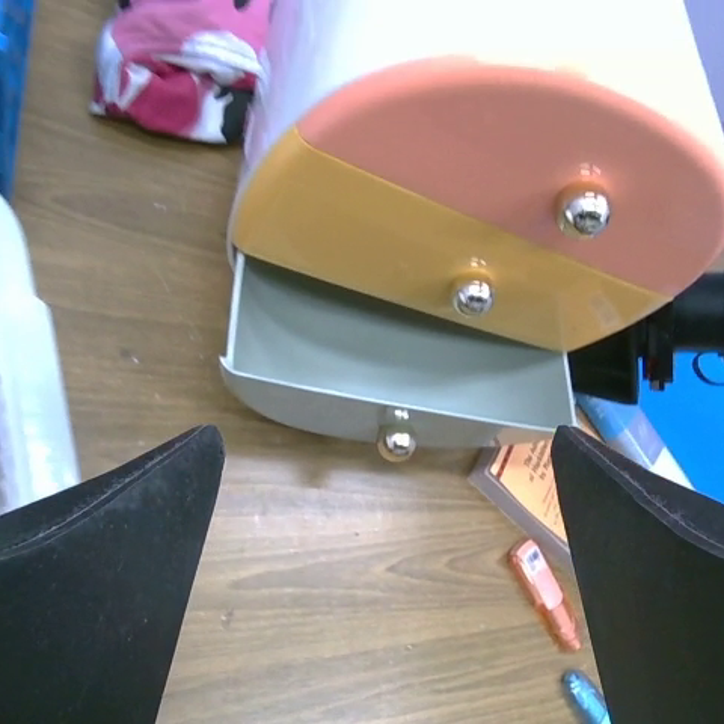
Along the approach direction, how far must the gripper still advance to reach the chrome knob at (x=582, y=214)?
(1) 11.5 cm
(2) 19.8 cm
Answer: (1) 11.5 cm
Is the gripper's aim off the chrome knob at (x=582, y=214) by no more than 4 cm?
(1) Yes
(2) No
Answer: (2) No
